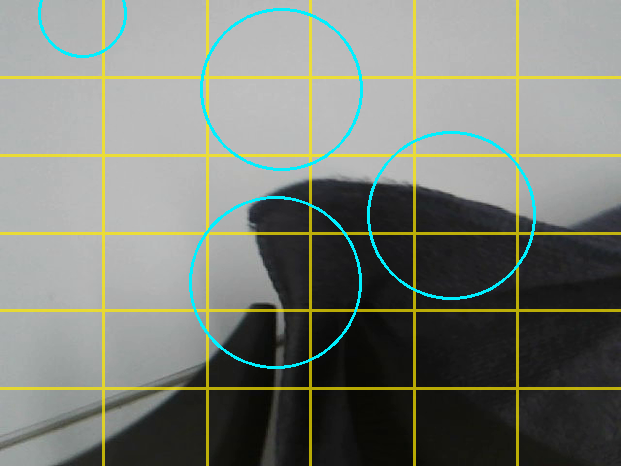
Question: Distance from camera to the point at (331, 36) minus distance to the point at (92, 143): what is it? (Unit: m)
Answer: 0.047

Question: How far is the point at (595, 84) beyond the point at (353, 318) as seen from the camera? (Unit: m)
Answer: 0.147

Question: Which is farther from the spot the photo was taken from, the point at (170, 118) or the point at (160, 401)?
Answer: point at (170, 118)

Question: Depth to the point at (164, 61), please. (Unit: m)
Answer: 0.267

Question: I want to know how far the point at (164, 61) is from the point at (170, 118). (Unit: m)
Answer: 0.046

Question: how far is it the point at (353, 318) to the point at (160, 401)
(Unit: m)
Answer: 0.094

